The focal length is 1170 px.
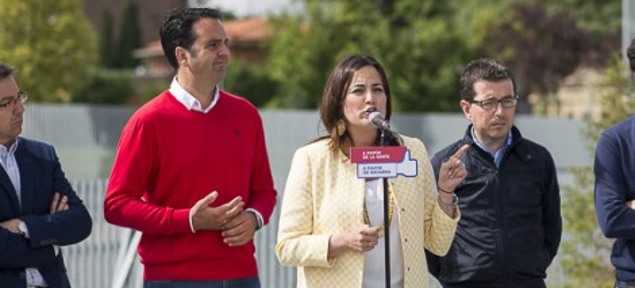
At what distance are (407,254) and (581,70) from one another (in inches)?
2034

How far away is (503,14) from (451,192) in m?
54.3

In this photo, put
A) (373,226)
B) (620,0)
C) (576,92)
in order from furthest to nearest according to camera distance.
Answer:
(620,0) → (576,92) → (373,226)

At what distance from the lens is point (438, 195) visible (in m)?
5.17

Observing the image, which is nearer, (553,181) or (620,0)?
(553,181)

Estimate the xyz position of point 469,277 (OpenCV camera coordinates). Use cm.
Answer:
(71, 62, 541)

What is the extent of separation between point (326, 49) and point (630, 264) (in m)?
32.4

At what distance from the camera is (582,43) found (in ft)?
172

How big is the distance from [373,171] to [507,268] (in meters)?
1.16

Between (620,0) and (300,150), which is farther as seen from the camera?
(620,0)

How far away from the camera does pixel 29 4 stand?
1686 inches

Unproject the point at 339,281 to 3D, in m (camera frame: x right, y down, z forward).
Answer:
(0.10, 0.59, 4.99)

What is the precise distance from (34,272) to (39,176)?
1.40ft

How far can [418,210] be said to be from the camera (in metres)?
5.11

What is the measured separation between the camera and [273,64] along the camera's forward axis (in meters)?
46.3

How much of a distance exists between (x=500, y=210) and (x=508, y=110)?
18.6 inches

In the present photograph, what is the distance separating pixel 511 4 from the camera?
181ft

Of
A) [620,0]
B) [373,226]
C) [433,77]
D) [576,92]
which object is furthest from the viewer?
[620,0]

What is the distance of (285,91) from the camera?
4603 centimetres

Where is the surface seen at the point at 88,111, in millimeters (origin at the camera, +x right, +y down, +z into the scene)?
(-5575, -789, 28712)

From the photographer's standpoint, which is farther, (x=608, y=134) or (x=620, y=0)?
(x=620, y=0)

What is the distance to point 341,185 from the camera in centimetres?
509

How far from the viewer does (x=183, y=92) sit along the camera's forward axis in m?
5.21
